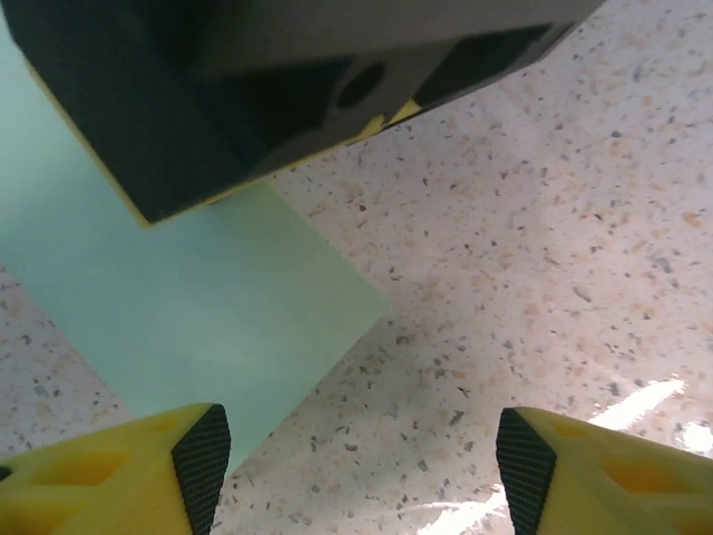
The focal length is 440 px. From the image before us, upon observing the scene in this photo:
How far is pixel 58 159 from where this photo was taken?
15.2 cm

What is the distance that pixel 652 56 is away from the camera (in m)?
0.139

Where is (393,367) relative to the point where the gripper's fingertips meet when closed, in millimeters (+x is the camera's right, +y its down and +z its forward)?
(10, -3, 44)

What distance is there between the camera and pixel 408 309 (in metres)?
0.138

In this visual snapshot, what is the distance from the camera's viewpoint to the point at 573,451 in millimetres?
67

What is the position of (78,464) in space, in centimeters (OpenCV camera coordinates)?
(-4.4, 3.1, 6.8)

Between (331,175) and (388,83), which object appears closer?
(388,83)

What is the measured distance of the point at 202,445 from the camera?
80mm

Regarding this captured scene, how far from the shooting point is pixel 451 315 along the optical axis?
0.448ft

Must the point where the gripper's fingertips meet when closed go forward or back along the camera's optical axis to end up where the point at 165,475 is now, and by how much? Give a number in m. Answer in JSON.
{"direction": "back", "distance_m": 0.027}

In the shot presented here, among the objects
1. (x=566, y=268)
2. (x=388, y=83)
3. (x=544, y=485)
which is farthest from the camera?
(x=566, y=268)

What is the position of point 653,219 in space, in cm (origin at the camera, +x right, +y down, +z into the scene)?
(9.3, -1.5, 13.5)

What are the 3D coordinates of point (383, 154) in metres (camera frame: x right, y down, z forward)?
(0.009, -0.037, 0.143)

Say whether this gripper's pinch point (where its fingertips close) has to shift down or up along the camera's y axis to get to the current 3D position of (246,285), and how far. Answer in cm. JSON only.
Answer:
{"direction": "up", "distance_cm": 2.8}

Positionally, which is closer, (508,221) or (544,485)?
(544,485)

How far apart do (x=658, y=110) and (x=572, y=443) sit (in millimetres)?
120

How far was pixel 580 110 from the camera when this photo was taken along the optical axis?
13.9cm

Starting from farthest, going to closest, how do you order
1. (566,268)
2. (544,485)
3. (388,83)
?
(566,268) > (544,485) > (388,83)

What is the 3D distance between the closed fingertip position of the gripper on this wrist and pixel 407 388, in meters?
0.045

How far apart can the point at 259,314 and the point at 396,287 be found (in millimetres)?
45

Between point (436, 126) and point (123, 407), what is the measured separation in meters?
0.139

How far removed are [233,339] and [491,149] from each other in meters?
0.104

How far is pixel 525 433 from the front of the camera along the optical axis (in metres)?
0.079

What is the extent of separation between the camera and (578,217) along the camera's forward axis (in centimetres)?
13.6

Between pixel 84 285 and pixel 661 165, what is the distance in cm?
19.4

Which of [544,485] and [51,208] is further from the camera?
[51,208]

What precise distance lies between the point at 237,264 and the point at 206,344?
28 millimetres
